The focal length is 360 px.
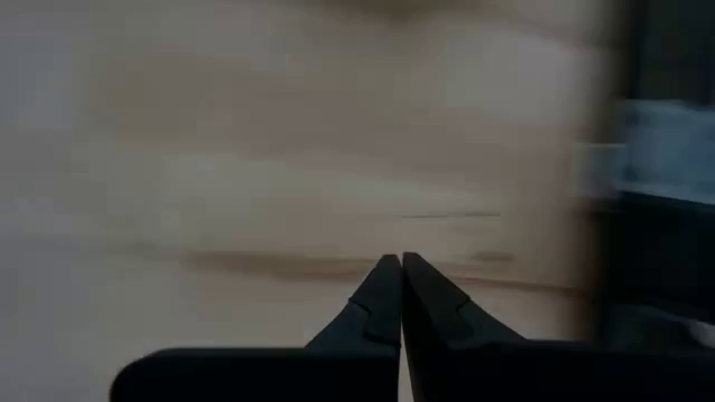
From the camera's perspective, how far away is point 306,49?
0.579 feet

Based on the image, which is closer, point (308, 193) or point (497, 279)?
point (308, 193)

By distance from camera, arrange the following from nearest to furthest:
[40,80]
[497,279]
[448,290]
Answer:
[448,290]
[40,80]
[497,279]

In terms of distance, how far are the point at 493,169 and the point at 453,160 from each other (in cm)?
2.4

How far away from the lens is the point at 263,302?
17.5 centimetres

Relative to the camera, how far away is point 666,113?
0.656ft

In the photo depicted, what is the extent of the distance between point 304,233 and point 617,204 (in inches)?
6.84

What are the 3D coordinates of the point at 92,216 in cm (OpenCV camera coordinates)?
(-11.9, 0.6, 16.0)

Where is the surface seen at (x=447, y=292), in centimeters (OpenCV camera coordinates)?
(1.8, 1.9, 7.7)

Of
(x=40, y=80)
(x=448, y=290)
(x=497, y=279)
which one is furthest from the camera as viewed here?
(x=497, y=279)

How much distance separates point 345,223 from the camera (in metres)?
0.182

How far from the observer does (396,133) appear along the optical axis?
186 millimetres

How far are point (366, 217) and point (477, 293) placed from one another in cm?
7.4

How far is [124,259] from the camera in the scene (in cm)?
16.3

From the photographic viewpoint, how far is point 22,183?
6.09 inches

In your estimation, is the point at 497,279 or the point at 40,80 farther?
the point at 497,279

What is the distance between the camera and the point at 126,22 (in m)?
0.161

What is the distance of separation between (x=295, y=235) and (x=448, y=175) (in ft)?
0.278

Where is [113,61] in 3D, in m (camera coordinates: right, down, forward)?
(-0.110, -0.062, 0.160)

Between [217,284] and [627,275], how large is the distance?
0.209 meters

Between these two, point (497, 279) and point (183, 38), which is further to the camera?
point (497, 279)

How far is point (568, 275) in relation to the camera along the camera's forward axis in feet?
0.679

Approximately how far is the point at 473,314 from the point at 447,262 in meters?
0.129
